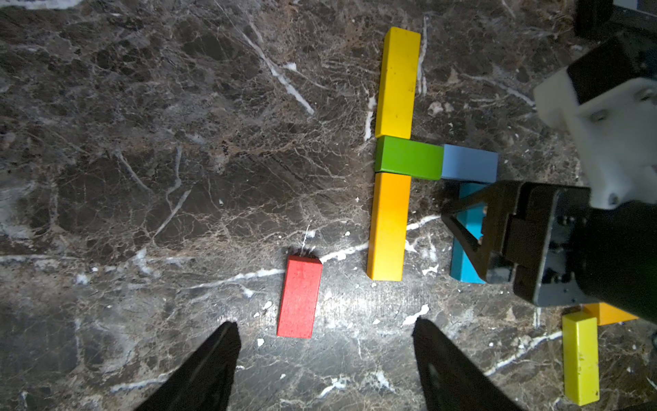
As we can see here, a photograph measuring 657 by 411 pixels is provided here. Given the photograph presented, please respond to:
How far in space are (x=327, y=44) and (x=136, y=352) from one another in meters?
0.292

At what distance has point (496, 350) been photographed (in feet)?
0.814

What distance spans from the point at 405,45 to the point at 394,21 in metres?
0.034

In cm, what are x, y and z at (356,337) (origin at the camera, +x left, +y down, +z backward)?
(-3.2, 12.4, -22.0)

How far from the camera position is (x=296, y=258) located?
0.202 m

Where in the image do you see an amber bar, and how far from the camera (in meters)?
(386, 226), 0.207 meters

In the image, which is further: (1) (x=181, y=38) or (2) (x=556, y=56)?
(2) (x=556, y=56)

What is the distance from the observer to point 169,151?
0.187 meters

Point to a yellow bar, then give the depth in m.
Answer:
(397, 81), 0.206 m

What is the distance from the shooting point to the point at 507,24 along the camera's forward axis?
24.3cm

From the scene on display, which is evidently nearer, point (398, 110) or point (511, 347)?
point (398, 110)

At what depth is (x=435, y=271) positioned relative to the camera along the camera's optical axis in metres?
0.233

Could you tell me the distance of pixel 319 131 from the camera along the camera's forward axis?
209mm

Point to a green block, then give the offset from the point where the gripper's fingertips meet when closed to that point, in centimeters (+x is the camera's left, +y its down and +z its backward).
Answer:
(408, 158), offset (-7.7, -8.5, -11.3)

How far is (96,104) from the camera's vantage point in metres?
0.178

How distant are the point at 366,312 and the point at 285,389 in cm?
9.7

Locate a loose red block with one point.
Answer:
(300,297)

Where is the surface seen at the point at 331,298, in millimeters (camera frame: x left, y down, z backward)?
(-8, 86, -215)

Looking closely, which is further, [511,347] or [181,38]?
[511,347]

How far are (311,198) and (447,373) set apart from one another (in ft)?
0.510

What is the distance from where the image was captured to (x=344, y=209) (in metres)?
0.215
